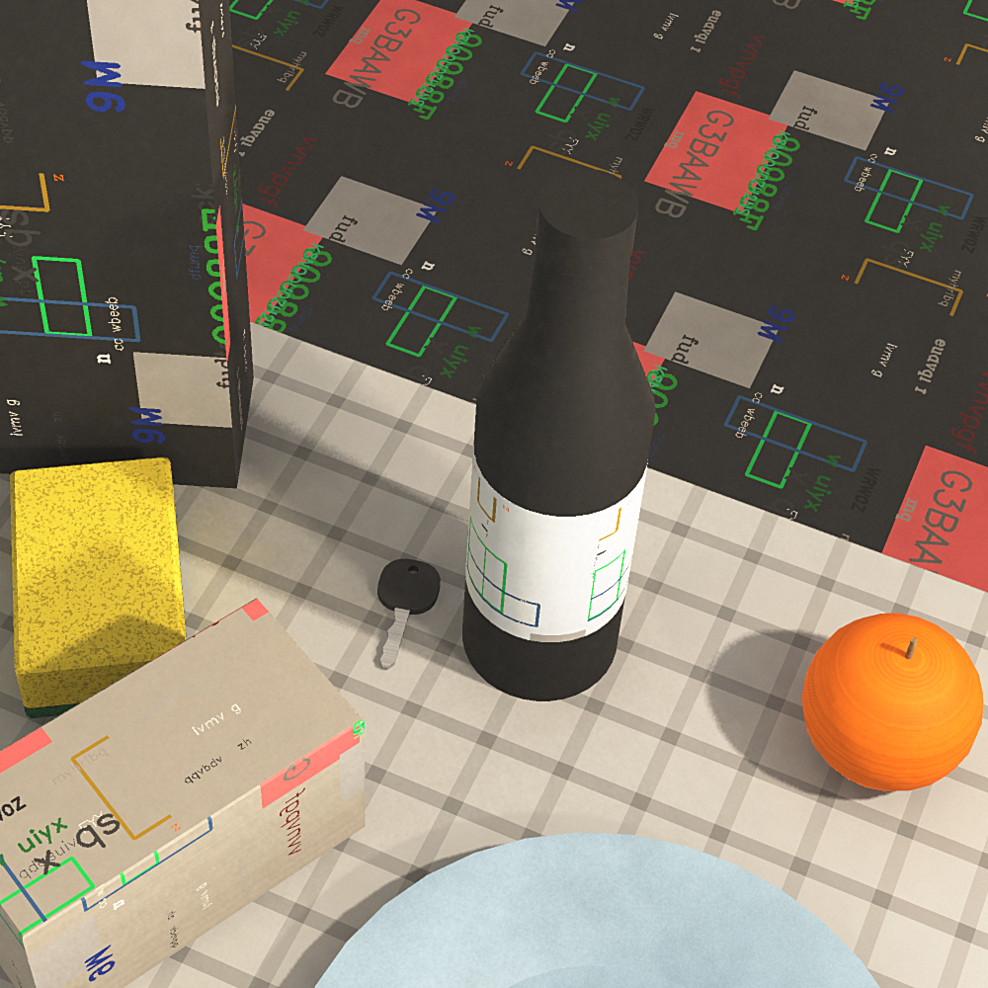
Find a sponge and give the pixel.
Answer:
(92, 577)

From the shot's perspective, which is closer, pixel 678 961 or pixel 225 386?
pixel 678 961

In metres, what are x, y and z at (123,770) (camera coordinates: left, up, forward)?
(0.121, -0.090, 0.691)

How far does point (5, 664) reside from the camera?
800 millimetres

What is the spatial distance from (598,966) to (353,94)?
1286 mm

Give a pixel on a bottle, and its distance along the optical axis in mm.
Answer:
[560, 455], 688 mm

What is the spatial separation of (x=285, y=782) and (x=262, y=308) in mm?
1070

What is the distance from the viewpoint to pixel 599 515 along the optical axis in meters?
0.714

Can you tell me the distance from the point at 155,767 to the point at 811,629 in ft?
0.893

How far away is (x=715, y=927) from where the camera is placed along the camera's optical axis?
2.411 feet

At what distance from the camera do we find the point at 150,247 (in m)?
0.748

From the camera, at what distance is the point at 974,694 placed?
0.754 meters

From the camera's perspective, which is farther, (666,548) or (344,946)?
(666,548)

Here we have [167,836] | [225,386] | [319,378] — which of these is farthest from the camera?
[319,378]

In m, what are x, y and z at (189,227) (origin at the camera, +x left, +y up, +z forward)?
(0.106, 0.093, 0.739)

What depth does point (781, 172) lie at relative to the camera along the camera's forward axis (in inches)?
73.25

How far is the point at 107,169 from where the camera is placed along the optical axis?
0.719 m

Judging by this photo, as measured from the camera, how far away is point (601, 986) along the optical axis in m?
0.727

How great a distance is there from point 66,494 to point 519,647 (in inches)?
7.24
